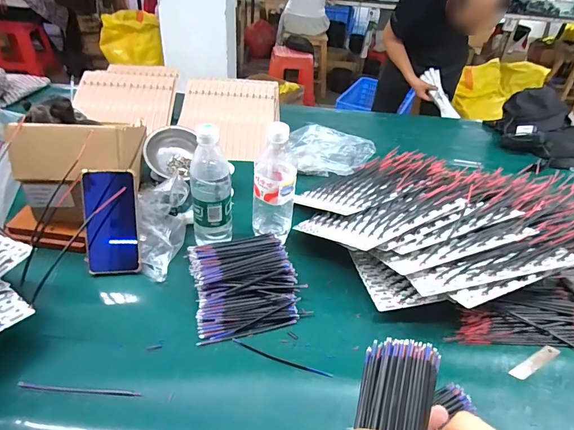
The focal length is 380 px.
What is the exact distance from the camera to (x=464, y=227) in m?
0.606

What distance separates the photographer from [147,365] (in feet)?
1.609

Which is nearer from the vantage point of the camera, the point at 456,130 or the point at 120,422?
the point at 120,422

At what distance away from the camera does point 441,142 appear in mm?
1264

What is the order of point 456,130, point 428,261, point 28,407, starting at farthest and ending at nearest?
point 456,130 > point 428,261 > point 28,407

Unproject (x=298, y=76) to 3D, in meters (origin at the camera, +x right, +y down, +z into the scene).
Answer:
(0.080, -0.938, 2.562)

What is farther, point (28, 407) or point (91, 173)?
point (91, 173)

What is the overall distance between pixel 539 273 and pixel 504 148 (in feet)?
2.131

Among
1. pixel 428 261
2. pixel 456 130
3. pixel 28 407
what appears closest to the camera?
pixel 28 407

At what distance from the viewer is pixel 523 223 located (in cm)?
59.6

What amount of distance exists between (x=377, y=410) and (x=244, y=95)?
89.6 cm

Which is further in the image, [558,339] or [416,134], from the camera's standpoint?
[416,134]

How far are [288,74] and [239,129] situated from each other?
5.780 feet

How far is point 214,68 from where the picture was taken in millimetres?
2059

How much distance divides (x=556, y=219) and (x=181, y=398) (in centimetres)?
60.6

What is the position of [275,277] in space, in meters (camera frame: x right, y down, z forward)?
(-0.017, 0.097, 0.586)

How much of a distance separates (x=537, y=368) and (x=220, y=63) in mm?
1970

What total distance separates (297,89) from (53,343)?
6.622 ft

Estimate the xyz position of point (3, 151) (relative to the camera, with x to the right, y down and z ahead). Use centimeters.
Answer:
(-41.7, -9.3, 55.8)

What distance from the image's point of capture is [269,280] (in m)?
0.583

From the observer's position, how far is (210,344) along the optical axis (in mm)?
521

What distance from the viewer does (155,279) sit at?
0.596 m

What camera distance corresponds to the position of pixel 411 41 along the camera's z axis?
1.568m
